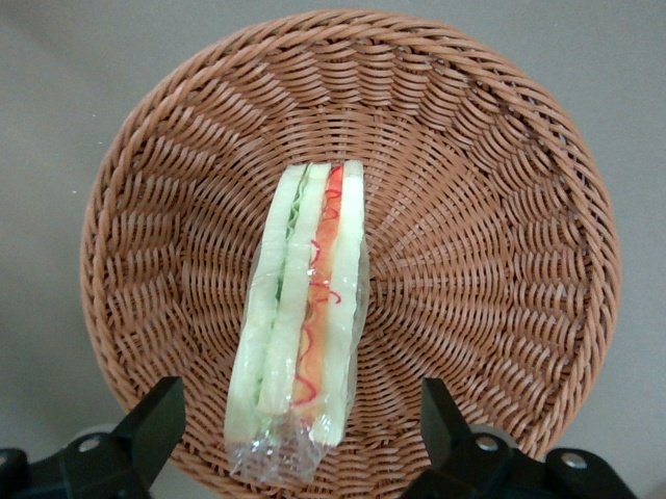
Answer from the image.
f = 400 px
Is the camera closer to pixel <509, 101> than to pixel <59, 386>? Write 1 for yes and 0 for no.
1
What is the depth value of pixel <363, 86> in centimeters? Roughly is fine. Reply in plain English.
It's roughly 23 centimeters from the lens.
how far away is pixel <73, 162> from pixel <363, 86>
Give it in centimeters. Roughly is fine. Reply in plain English.
It comes to 20 centimeters.
camera to pixel <27, 102> distance pls
Give it in centimeters. Roughly is fine. Reply in plain English.
It's 26 centimeters away.
What depth would a depth sensor at the camera report for pixel <73, 162> in centimeters? Roughly is fine. Reply in plain English.
27 centimeters from the camera.
